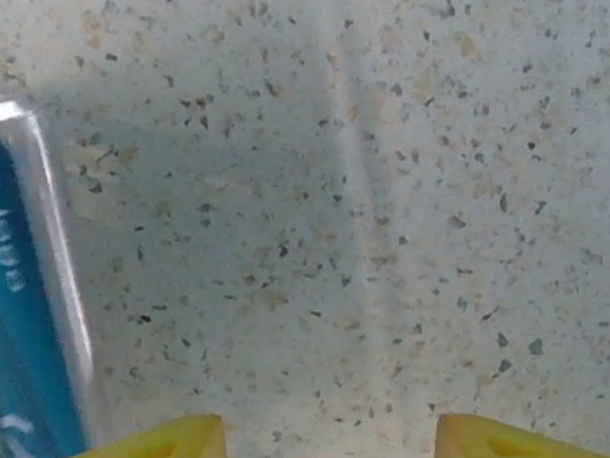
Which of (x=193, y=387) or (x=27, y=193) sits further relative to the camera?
(x=193, y=387)

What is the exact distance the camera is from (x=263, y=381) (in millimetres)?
160

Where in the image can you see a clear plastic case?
(48,222)

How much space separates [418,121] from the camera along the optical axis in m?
0.148

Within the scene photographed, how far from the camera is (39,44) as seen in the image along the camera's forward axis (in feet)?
0.446

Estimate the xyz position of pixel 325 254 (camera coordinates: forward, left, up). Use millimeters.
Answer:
(154, -5, -5)

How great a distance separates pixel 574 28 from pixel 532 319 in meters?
0.068

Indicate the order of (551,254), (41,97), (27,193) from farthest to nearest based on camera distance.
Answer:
(551,254), (41,97), (27,193)

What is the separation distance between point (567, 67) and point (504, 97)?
0.016 metres

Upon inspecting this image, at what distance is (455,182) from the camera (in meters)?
0.153

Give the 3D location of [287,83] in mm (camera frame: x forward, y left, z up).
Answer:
(143, 4, 31)

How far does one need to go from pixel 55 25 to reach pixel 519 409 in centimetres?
13.8

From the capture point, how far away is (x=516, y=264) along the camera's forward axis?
159 millimetres

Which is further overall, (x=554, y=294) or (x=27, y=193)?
(x=554, y=294)

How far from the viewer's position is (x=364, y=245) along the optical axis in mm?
154

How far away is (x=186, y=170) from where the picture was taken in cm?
14.5

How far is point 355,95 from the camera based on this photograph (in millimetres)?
145

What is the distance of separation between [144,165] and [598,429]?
12.9cm
